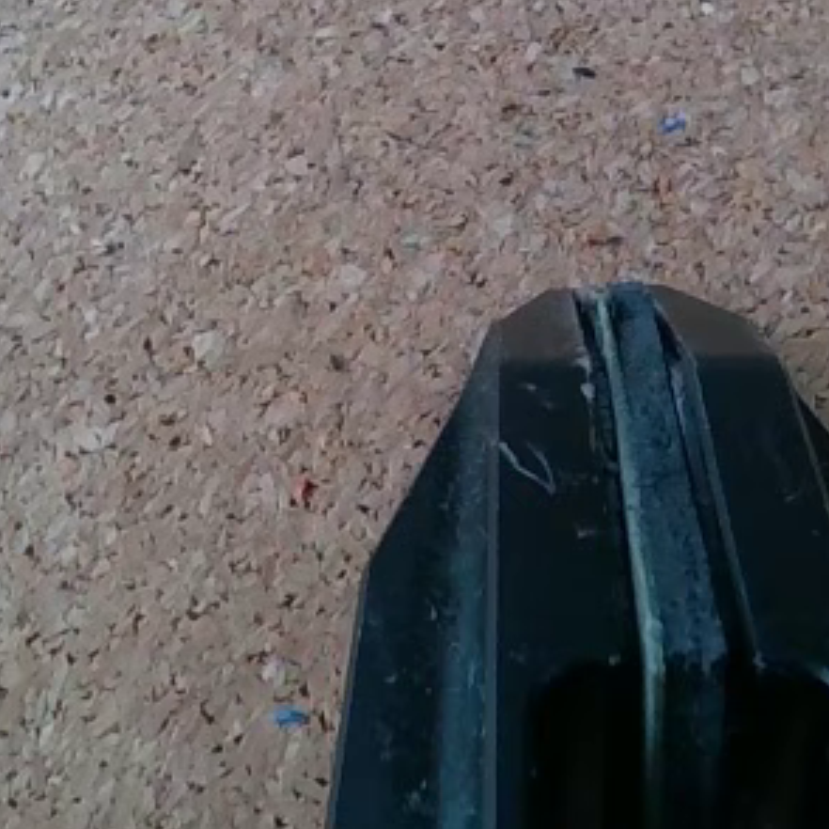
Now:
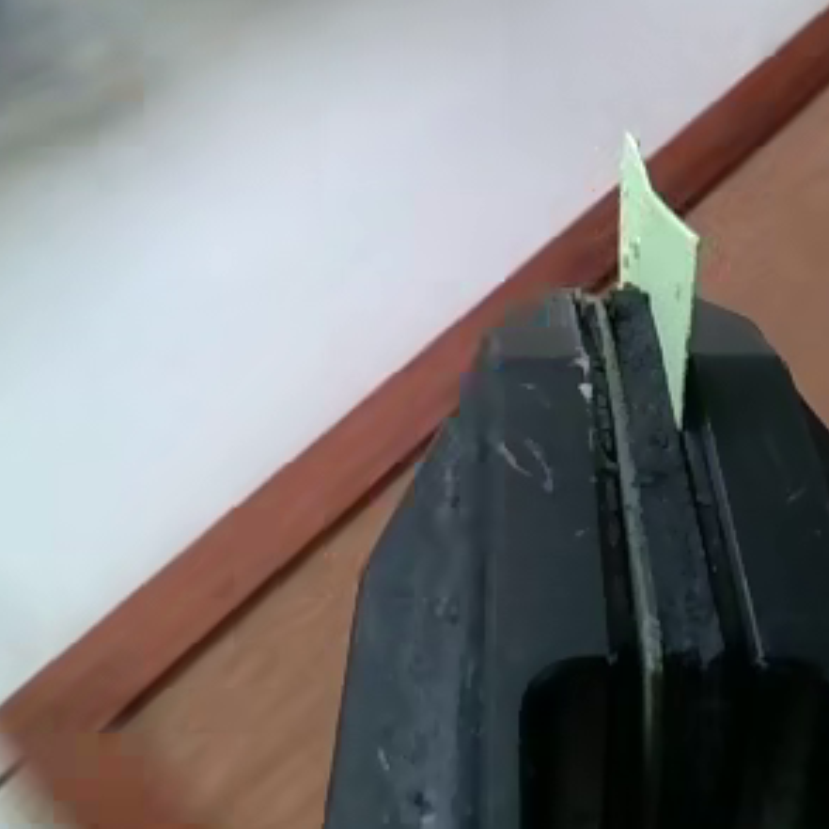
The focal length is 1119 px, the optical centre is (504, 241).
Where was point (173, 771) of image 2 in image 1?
out of view
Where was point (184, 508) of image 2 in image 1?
out of view
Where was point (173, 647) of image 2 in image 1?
out of view
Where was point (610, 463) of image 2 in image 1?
on the gripper
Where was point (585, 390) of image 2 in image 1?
on the gripper
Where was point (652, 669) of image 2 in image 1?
on the gripper
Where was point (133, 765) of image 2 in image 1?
out of view
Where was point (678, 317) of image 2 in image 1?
moved
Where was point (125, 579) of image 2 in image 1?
out of view
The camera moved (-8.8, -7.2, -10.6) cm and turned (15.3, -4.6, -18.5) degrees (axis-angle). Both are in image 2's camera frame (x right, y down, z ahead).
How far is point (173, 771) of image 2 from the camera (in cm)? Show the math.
Same point in image 1: out of view, so can't triangulate
Estimated depth ≈ 19.5 cm
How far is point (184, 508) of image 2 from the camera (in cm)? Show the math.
Same point in image 1: out of view, so can't triangulate
Estimated depth ≈ 22.0 cm
